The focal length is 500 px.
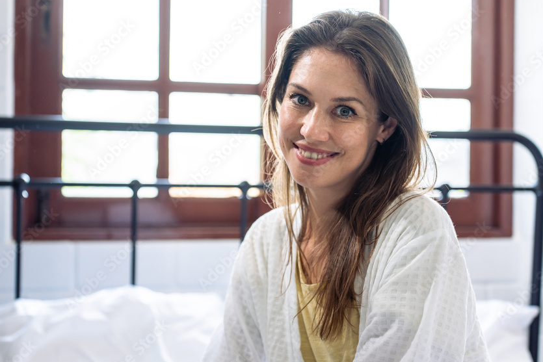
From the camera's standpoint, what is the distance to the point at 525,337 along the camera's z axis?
1.33 metres

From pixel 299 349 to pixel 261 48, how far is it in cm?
110

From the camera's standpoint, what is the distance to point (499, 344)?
1.23 metres

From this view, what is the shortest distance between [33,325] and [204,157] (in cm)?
77

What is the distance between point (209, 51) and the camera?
1.64 m

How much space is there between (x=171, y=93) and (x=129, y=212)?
410mm

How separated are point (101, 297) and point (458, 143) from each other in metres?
1.33

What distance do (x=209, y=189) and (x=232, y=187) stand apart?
0.27 metres

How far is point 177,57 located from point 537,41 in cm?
119

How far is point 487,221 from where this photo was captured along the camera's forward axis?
181 cm

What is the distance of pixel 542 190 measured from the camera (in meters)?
1.44

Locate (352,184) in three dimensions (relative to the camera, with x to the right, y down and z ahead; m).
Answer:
(0.15, 0.01, 0.90)

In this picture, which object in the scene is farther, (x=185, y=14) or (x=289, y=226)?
(x=185, y=14)

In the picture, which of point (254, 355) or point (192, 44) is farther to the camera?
point (192, 44)

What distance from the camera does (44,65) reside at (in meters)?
1.55

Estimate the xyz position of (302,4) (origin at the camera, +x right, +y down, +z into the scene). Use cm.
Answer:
(10, -61, 169)

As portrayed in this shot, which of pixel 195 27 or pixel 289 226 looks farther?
pixel 195 27

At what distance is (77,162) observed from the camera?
5.23 feet

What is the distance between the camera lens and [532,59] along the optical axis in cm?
166

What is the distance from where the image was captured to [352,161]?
83 centimetres

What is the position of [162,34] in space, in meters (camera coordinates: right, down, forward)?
(-0.35, -0.48, 1.60)
